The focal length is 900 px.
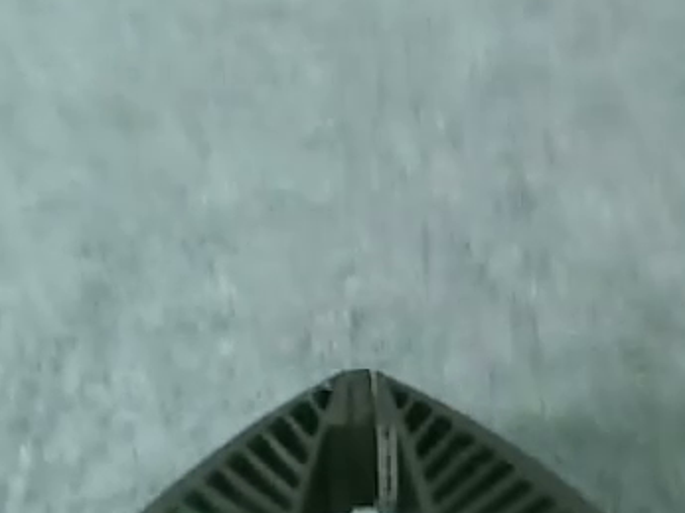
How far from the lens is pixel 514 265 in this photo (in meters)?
0.231

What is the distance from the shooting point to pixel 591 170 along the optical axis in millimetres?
241

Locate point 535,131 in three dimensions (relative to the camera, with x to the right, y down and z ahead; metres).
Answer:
(0.054, -0.035, 0.247)

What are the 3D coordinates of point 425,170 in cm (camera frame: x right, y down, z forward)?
(2.3, -2.3, 24.3)

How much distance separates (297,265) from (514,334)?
0.192 feet

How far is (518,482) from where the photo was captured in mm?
104

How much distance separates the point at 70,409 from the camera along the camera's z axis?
0.733 ft

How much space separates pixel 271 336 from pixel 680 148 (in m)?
0.123

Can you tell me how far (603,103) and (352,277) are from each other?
88mm

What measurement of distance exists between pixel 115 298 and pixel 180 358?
0.025 metres

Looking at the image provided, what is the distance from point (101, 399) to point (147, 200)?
0.055 meters

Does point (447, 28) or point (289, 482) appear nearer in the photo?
point (289, 482)

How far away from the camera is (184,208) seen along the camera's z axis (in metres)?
0.244

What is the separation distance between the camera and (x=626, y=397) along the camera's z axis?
0.211m

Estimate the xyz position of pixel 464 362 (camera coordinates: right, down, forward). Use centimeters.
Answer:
(3.0, 2.6, 22.0)

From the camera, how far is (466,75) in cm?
25.6

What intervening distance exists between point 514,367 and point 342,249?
0.054 meters

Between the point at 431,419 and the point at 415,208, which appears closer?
the point at 431,419

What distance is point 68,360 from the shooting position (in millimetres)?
229

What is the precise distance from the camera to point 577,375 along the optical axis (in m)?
0.215
